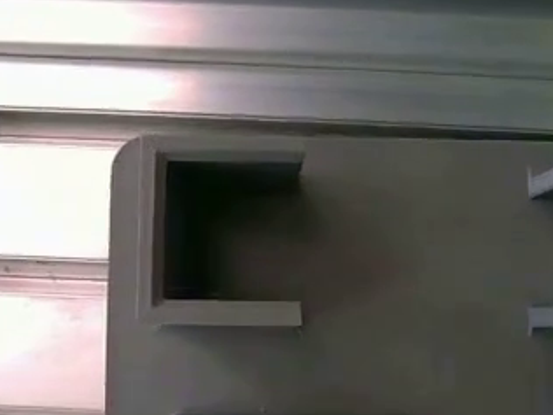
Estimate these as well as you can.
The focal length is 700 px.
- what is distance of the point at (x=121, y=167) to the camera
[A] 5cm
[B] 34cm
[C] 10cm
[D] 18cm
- [D] 18cm
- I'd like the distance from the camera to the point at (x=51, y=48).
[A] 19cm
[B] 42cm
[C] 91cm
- [A] 19cm
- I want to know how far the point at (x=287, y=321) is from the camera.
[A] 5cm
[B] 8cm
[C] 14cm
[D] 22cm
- [C] 14cm
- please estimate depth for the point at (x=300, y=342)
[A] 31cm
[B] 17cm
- [B] 17cm
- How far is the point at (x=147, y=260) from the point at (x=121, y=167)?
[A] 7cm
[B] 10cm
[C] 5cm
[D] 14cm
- [C] 5cm
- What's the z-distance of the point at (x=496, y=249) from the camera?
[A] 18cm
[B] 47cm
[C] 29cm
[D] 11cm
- [A] 18cm
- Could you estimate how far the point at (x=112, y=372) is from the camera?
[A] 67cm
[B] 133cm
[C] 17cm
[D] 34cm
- [C] 17cm
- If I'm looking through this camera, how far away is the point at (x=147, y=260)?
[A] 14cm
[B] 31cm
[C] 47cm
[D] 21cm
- [A] 14cm
